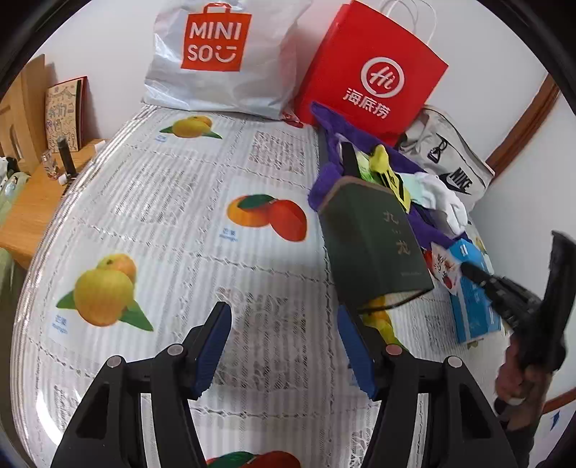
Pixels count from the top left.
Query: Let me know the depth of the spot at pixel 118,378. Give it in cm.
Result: I'd estimate 5.1cm.
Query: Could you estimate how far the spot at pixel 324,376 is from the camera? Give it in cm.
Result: 15.7cm, roughly.
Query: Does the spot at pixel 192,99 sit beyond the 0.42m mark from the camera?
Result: no
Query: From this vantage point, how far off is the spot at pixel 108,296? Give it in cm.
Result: Somewhere near 12.7cm.
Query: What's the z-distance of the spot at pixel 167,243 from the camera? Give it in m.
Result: About 0.169m.
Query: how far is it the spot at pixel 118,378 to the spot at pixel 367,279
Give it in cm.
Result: My estimate is 16.5cm.
